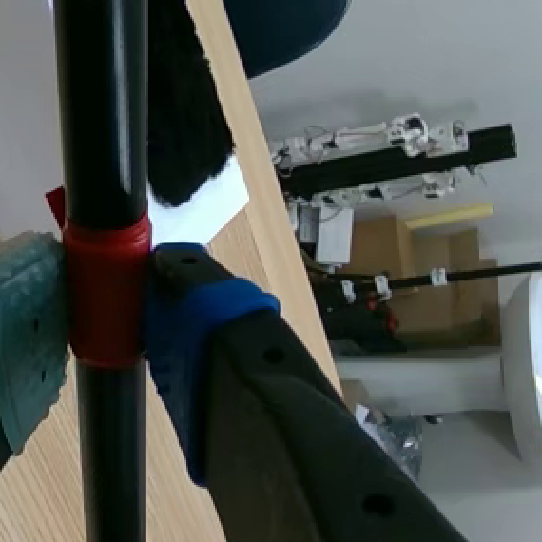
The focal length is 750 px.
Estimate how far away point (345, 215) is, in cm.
228.3
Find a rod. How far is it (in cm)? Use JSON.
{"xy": [97, 174], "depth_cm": 11.0}
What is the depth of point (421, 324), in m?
2.55
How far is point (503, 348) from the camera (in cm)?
225.0
